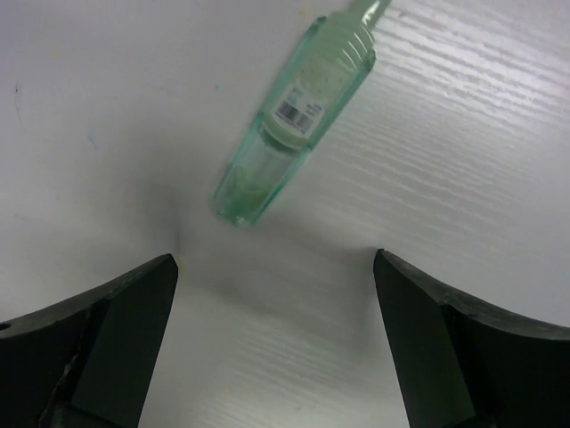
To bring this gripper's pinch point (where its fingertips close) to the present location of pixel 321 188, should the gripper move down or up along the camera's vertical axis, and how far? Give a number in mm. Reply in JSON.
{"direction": "up", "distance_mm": 31}

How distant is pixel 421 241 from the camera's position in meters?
0.147

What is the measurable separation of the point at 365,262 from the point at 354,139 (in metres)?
0.052

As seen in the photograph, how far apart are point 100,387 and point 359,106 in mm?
124

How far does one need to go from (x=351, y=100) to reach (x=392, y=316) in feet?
0.270

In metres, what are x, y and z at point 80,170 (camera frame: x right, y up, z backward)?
(-0.089, 0.020, -0.150)

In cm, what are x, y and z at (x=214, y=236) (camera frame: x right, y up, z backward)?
(-3.1, -0.9, -15.3)

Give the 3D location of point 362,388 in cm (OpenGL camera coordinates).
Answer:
(3.6, -8.1, -16.6)

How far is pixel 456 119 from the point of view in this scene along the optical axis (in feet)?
0.441

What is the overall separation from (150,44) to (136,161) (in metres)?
0.047

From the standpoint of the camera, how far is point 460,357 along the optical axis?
7.6 cm

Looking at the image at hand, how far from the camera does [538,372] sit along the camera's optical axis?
5.3 centimetres

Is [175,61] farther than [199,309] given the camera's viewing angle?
No

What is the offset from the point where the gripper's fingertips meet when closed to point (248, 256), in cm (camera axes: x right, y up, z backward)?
(-1.2, 0.2, -0.5)

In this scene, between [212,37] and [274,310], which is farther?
[274,310]

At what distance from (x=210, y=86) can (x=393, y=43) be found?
7.1 cm

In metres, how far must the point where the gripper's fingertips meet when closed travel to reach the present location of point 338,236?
0.029

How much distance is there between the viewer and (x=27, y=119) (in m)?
0.147

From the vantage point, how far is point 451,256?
0.483ft

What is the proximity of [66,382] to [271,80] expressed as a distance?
0.378 ft

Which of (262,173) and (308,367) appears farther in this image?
(308,367)

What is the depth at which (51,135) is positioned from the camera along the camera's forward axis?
0.147 m

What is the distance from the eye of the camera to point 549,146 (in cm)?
13.4

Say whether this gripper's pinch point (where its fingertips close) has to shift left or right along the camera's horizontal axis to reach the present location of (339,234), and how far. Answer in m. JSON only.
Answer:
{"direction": "right", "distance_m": 0.027}

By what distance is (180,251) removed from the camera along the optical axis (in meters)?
0.155
